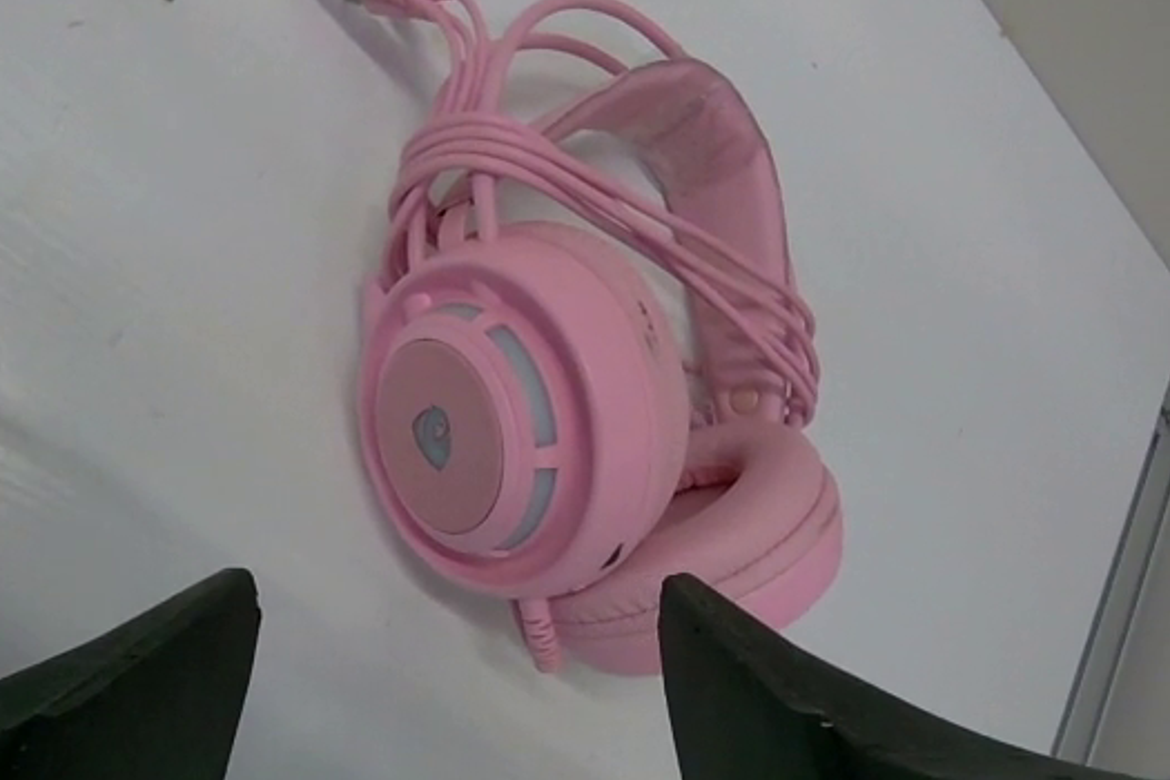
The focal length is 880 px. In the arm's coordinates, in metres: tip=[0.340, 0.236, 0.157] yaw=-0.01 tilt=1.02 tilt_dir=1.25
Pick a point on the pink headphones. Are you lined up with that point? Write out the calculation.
Pink headphones: pixel (558, 397)
Spot straight below the gripper: (269, 571)
Error right in the picture ≈ 0.050 m
Error up in the picture ≈ 0.044 m
Picture right, in the arm's axes = (cos(yaw), sin(yaw)) = (cos(-0.01), sin(-0.01)) = (1.000, -0.010)
Picture up, in the arm's axes = (-sin(yaw), cos(yaw)) = (0.010, 1.000)
Move = error right × picture right + error up × picture up = 0.050 × (1.000, -0.010) + 0.044 × (0.010, 1.000) = (0.050, 0.043) m
New position = tip + move = (0.340, 0.236) + (0.050, 0.043) = (0.390, 0.279) m
Distance to move = √(0.050² + 0.043²) = 0.066 m
Lined up (within 0.02 m)? 0.066 ≥ 0.02, so no
